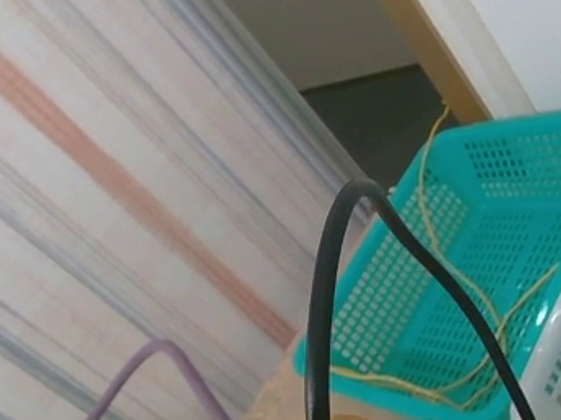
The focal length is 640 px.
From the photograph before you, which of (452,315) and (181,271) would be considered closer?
(452,315)

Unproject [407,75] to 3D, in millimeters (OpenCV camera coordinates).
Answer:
(621, -655, 3108)

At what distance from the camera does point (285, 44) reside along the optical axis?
138.43 inches

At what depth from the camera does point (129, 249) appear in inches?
32.13

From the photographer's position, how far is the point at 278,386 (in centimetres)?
82.4

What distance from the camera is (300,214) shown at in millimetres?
962

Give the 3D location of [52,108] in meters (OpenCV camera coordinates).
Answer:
(-0.265, -0.118, 0.764)

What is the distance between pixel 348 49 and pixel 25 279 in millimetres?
2730

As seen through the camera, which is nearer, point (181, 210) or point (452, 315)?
point (452, 315)

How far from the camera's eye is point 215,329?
88.4 cm

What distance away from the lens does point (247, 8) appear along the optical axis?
3.439 meters

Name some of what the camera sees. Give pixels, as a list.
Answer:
- black cable [322,305]

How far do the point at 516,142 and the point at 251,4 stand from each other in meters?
2.898

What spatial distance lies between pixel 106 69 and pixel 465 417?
581 millimetres

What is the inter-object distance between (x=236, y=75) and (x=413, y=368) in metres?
0.462

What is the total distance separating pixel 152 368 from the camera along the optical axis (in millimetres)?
832

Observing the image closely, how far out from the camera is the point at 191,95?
0.861m

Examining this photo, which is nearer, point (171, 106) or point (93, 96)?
point (93, 96)
